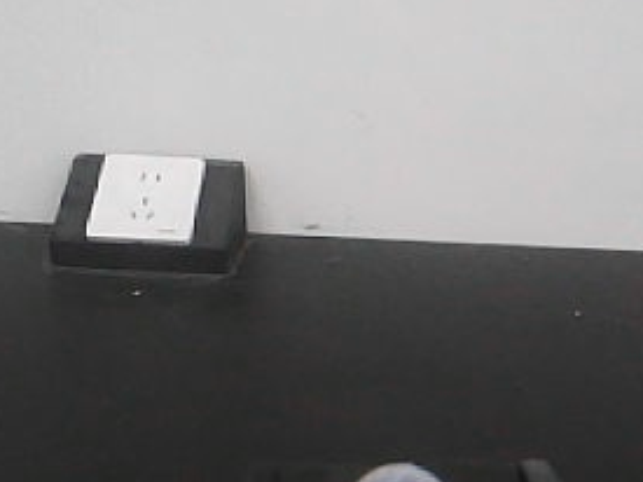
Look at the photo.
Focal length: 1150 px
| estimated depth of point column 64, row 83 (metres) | 0.979 |
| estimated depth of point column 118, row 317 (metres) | 0.870 |
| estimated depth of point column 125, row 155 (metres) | 0.994 |
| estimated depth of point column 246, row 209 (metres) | 1.007 |
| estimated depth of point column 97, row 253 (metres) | 0.944 |
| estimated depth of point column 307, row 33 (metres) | 0.936 |
